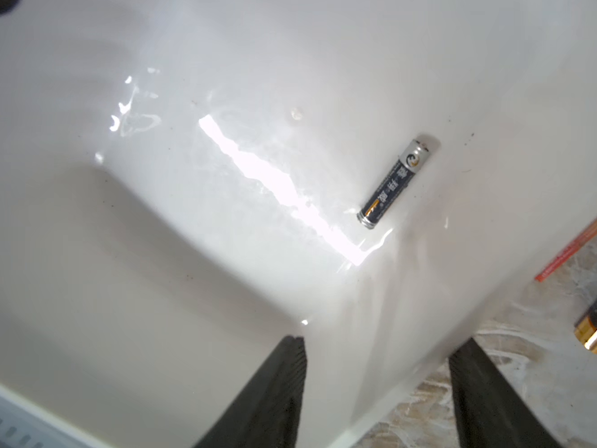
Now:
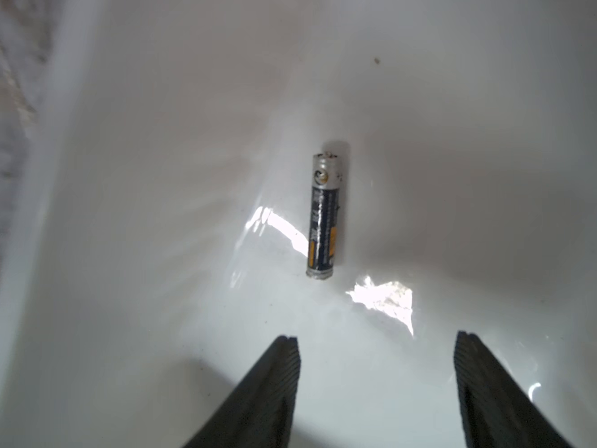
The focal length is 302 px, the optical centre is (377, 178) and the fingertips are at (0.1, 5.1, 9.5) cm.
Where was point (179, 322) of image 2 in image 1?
[88, 132]
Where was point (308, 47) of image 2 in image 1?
out of view
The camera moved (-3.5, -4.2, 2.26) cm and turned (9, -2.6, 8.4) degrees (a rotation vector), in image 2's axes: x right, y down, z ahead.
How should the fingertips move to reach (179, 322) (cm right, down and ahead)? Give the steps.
In image 1: (88, 132)
Lens distortion: small, but non-square pixels can throw off triangulation
Estimated depth ≈ 13.3 cm
Right of the camera ≈ -8.7 cm
Down from the camera ≈ 5.9 cm
From the fingertips = (right, down, depth) − fingertips = (-8.7, 5.9, 13.3) − (0.1, 5.1, 9.5) = (-8.8, 0.8, 3.8) cm
Would closing now pinch that exact spot? no
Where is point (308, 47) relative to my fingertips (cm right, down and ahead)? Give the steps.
In image 1: out of view, so can't triangulate
Estimated depth ≈ 10.6 cm
Right of the camera ≈ -2.4 cm
Down from the camera ≈ -4.3 cm
From the fingertips = (right, down, depth) − fingertips = (-2.4, -4.3, 10.6) − (0.1, 5.1, 9.5) = (-2.5, -9.4, 1.1) cm
Would closing now pinch that exact spot? no
